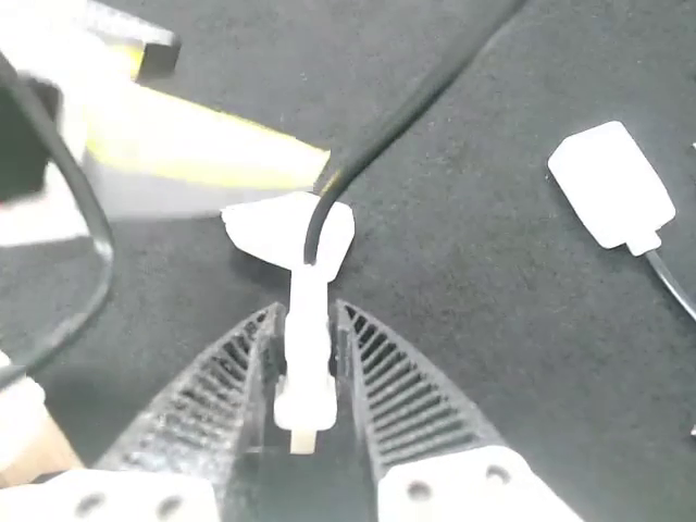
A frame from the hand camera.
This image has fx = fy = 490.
How far is pixel (221, 307) from me, looking through this camera? About 0.214 m from the camera.
Can you measure pixel (303, 499) to the slim white plug near (298, 370)? Just about 0.085 m.
Work out whether pixel (604, 113) or the slim white plug near (298, 370) is the more distant one. Pixel (604, 113) is further away.
